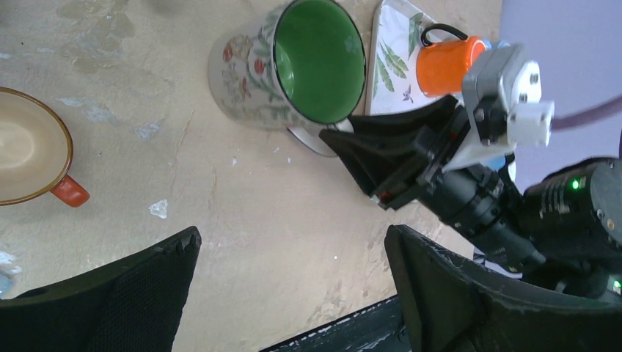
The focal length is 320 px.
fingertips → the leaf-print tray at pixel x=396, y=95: 40.5cm.
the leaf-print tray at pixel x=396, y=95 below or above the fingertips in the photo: Above.
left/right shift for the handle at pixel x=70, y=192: 14.7cm left.
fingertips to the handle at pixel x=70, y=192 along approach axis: 4.5cm.
